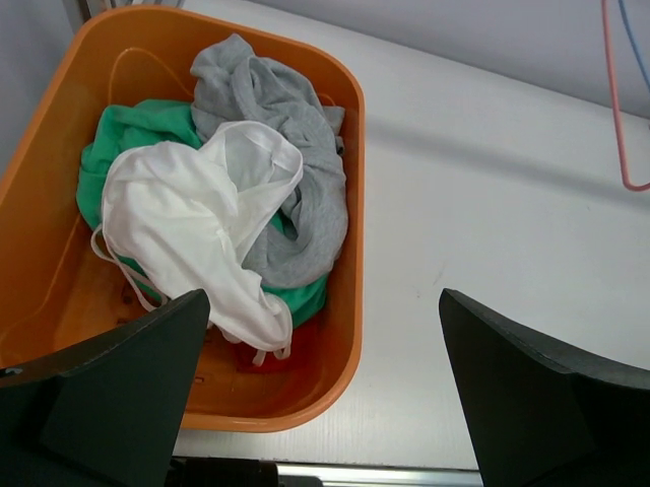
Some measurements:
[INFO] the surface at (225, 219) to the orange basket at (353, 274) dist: 0.113 meters.
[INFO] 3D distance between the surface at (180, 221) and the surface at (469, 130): 0.568 meters.
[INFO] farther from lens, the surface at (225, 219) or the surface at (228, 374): The surface at (228, 374).
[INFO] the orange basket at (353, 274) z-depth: 0.334 meters.
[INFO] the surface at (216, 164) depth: 0.320 meters.
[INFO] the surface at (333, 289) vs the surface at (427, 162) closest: The surface at (333, 289).
